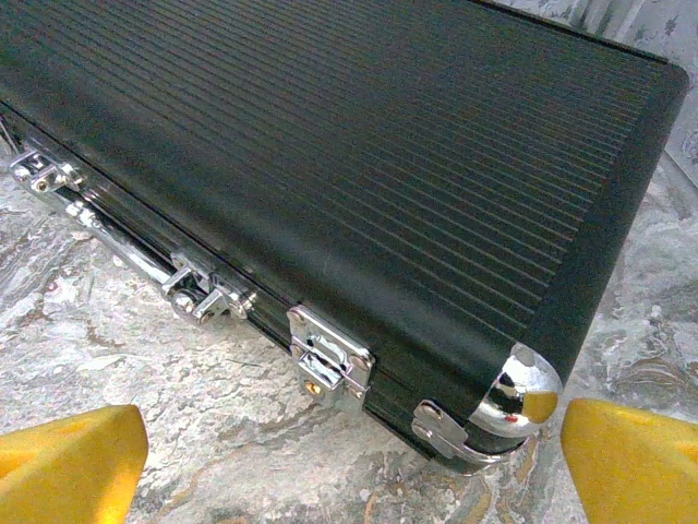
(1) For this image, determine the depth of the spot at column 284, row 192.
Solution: ~11.4cm
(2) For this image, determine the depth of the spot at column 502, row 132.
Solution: ~14.0cm
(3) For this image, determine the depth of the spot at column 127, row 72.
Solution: ~13.9cm
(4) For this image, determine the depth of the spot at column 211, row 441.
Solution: ~14.3cm
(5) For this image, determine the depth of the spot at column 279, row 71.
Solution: ~14.9cm
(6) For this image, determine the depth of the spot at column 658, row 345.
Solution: ~17.7cm
